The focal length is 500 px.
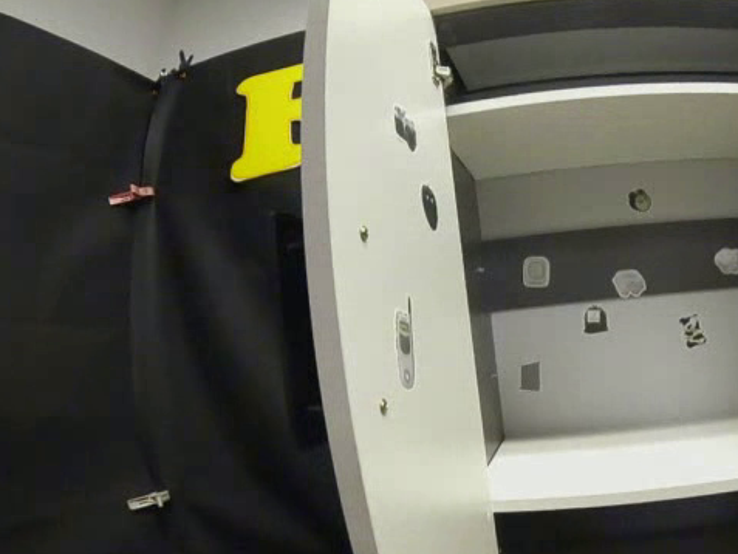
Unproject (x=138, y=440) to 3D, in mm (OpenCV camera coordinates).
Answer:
(-494, 347, 896)

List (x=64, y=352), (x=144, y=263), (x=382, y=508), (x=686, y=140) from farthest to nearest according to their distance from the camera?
(x=144, y=263)
(x=64, y=352)
(x=686, y=140)
(x=382, y=508)

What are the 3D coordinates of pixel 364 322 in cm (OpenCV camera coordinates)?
(-0.2, 2.5, 24.4)

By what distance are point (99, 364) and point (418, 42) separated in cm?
84.7

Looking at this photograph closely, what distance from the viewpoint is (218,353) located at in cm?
98.3

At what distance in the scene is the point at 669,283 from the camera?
2.016 ft

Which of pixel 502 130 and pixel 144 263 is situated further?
pixel 144 263

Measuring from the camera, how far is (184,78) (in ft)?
3.897

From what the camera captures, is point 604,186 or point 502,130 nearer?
point 502,130

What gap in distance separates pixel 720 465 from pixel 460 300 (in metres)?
0.332

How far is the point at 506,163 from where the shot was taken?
2.185 feet

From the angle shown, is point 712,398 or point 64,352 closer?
point 712,398

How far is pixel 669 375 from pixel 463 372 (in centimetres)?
40.3

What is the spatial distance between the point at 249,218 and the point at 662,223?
0.793m

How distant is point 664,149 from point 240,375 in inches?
34.59

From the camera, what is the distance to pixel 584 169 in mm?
683

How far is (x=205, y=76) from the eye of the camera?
117.5 cm

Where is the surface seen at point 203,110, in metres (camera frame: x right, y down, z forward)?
(-0.429, -0.479, 1.137)

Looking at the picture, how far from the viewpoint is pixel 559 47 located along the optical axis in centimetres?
60.1

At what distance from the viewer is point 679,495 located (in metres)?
0.350

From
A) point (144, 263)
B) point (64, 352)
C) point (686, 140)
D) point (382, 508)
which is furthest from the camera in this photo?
point (144, 263)

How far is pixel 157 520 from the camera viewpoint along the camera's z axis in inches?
33.43

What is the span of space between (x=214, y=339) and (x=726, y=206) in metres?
0.970
